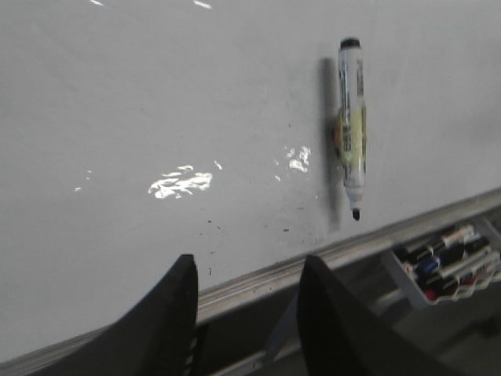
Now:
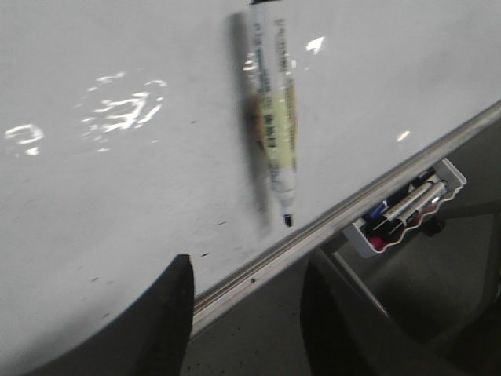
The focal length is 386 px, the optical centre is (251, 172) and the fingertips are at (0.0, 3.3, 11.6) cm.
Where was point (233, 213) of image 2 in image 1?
[310, 203]
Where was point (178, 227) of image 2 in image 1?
[270, 201]
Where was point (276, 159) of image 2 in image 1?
[350, 160]
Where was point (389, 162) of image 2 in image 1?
[445, 197]
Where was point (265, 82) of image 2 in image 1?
[346, 101]
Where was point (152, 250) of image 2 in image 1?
[250, 212]
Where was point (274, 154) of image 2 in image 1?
[348, 156]
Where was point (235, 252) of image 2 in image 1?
[308, 236]
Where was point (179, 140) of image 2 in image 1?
[278, 135]
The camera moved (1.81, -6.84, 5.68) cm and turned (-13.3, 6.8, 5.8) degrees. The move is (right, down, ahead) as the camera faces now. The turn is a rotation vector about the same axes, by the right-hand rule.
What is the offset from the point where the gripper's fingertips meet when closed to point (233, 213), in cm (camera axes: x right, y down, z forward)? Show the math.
In image 1: (310, 203)
Lens distortion: small
Corrected for the turn = (310, 203) rotated by (13.3, -6.8, -5.8) degrees = (262, 109)
Shift in y = 109 - 213 = -104 px
Pixels from centre = 109 - 172 = -63 px
Depth = (focal length · move down - pixels from centre · move ahead) / shift = (386 · (-6.84) - (-63) · 5.68) / (-104) = (-2640.24 - (-357.84)) / (-104) = -2282.4 / (-104) = 21.9 cm
Right of the camera = (x - centre x) · depth / focal length = (233 - 251) · 21.9 / 386 = -1.0 cm
Down from the camera = (y - centre y) · depth / focal length = (213 - 172) · 21.9 / 386 = 2.3 cm
From the fingertips = (right, down, depth) - fingertips = (-1.0, 2.3, 21.9) - (0.0, 3.3, 11.6) = (-1.0, -1.0, 10.3) cm
Between the fingers? no
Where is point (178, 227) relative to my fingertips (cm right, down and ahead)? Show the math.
In image 1: (270, 201)
Lens distortion: small
Corrected for the turn = (270, 201) rotated by (13.3, -6.8, -5.8) degrees = (222, 111)
Shift in y = 111 - 227 = -116 px
Pixels from centre = 111 - 172 = -61 px
Depth = (focal length · move down - pixels from centre · move ahead) / shift = (386 · (-6.84) - (-61) · 5.68) / (-116) = (-2640.24 - (-346.48)) / (-116) = -2293.76 / (-116) = 19.8 cm
Right of the camera = (x - centre x) · depth / focal length = (178 - 251) · 19.8 / 386 = -3.7 cm
Down from the camera = (y - centre y) · depth / focal length = (227 - 172) · 19.8 / 386 = 2.8 cm
From the fingertips = (right, down, depth) - fingertips = (-3.7, 2.8, 19.8) - (0.0, 3.3, 11.6) = (-3.7, -0.5, 8.2) cm
Between the fingers? no
